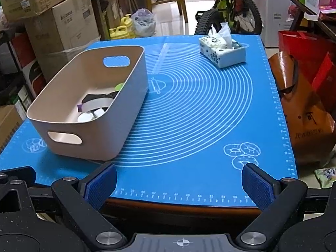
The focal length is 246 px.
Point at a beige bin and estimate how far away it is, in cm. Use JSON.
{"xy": [132, 90], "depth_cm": 51.0}
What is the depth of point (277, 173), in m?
0.412
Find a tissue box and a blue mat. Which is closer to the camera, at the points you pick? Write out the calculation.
Tissue box: pixel (222, 51), depth ≈ 67.9 cm
Blue mat: pixel (201, 110), depth ≈ 57.0 cm
Comparison: 57.0 < 67.9
Answer: blue mat
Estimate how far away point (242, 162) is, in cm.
44.1
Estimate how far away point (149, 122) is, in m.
0.554
